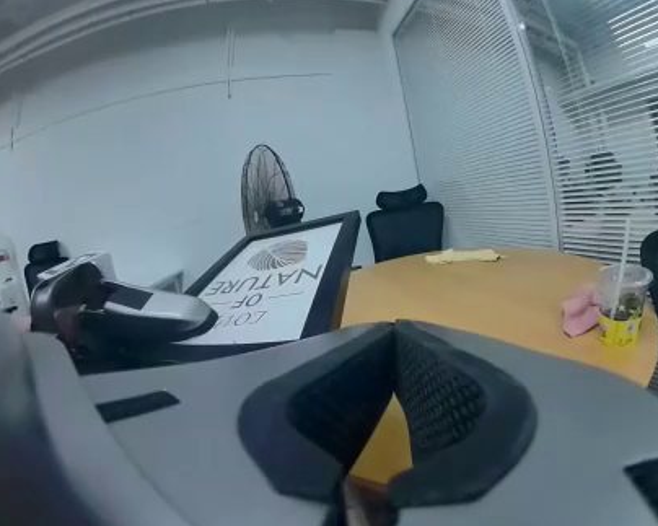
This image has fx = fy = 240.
Need the closer of the surface at (253, 48) and the surface at (507, 33) to the camera.
Answer:
The surface at (507, 33), I think.
Find the distance between the surface at (412, 7) and the camera. Measure in meters. A rough figure will do.
Answer:
1.0 meters or so.
Let me know the depth of the surface at (293, 209). Measure in meters. A rough figure will do.
Answer:
Roughly 1.4 meters.
What's the depth to the surface at (416, 188)? Measure in meters. A rough figure will do.
Answer:
Maybe 1.5 meters.
How far does the surface at (549, 181) lie from the point of view of this shot? Measure in meters. A rough figure will do.
Answer:
The depth is 0.6 meters.
camera to the surface at (251, 41) distance pls
Measure in meters. A rough figure will do.
Answer:
1.5 meters or so.
I'd like to know the distance between the surface at (416, 188) and the surface at (412, 7). Measure in meters. A rough figure will do.
Answer:
Best guess: 1.3 meters.
